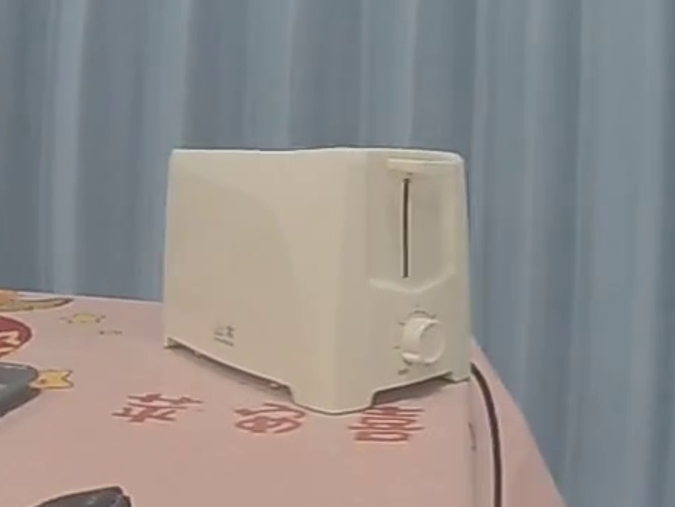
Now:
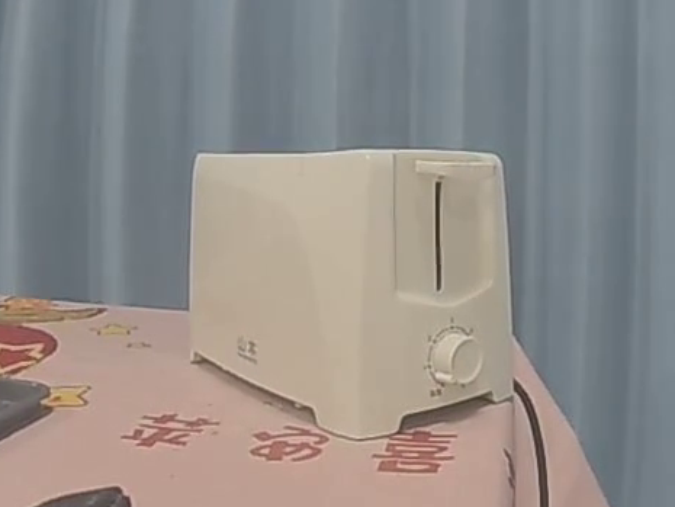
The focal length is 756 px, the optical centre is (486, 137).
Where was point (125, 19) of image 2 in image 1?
[81, 12]
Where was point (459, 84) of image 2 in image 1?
[409, 84]
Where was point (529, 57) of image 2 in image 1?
[477, 58]
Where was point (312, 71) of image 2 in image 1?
[265, 70]
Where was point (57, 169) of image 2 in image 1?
[9, 160]
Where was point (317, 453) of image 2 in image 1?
[296, 426]
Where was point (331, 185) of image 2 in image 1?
[308, 180]
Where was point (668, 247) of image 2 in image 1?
[608, 243]
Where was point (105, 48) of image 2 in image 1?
[59, 41]
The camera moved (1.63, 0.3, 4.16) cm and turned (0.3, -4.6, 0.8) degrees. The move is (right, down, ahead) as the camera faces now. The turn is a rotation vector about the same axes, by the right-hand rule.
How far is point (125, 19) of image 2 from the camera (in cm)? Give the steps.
Match in image 1: (81, 12)
Lens distortion: too large to triangulate
Depth by eye ≈ 123.7 cm
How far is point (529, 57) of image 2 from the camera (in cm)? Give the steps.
Match in image 1: (477, 58)
Lens distortion: small
Without the rotation = (477, 58) rotated by (-0.3, 4.6, -0.8) degrees = (537, 62)
Disparity in x = 537 − 529 = 8 px, too small to triangulate
Depth by eye ≈ 124.2 cm
